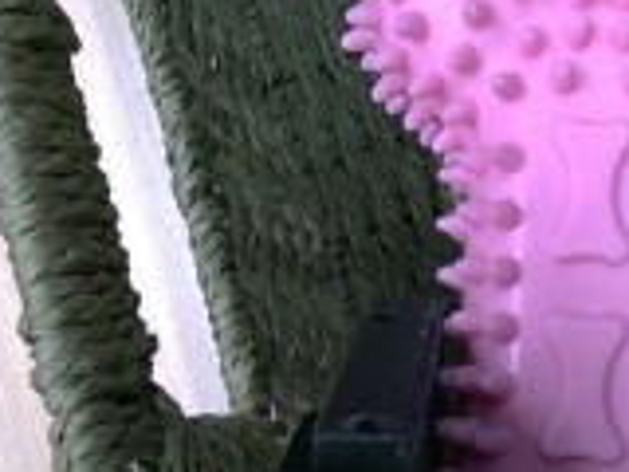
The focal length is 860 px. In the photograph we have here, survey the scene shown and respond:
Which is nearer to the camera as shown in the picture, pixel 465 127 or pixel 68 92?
pixel 465 127

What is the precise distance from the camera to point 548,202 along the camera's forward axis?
0.074 meters

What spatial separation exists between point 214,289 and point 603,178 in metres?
0.086

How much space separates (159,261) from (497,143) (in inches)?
6.75

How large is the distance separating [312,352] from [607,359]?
107 millimetres

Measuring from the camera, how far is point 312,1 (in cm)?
22.4

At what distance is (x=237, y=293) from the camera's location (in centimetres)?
14.8

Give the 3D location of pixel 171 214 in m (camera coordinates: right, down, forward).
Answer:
(-0.036, -0.005, 0.238)

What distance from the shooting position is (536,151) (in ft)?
0.247

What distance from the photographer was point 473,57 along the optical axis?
77mm

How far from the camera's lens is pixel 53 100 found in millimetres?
113

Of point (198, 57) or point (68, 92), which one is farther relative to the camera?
point (198, 57)

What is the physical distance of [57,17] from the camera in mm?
120

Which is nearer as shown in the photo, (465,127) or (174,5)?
(465,127)

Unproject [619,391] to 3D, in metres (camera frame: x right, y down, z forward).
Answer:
(0.026, 0.014, 0.071)

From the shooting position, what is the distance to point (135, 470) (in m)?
0.099

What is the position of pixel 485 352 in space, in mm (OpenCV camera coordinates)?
(15, 10, 76)

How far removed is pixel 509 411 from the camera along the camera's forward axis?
74 mm

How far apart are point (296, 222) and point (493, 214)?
0.393 feet

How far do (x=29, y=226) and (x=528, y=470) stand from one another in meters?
0.063

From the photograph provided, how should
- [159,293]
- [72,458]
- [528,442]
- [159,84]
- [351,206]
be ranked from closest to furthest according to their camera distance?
[528,442]
[72,458]
[159,84]
[351,206]
[159,293]

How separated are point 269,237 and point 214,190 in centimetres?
2.1

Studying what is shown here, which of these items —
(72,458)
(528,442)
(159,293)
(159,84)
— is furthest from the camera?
(159,293)
